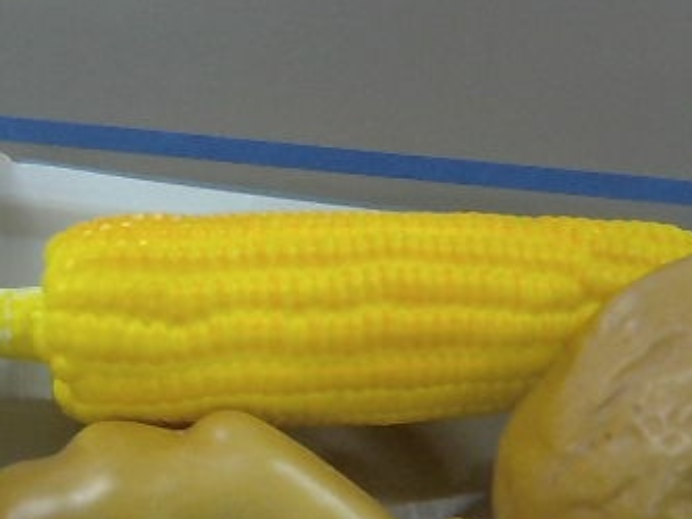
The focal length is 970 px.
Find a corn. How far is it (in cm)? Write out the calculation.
Pixel: (325, 314)
Endpoints: (304, 213), (308, 423)
Span in pixels = √((308 - 304)² + (423 - 213)²) = 210 px
Actual span ≈ 4.4 cm
Distance = focal length × actual span / span in pixels = 970 × 4.4 / 210 = 20.3 cm
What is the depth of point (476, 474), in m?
0.230
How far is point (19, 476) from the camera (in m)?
0.190
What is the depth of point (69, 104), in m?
0.296
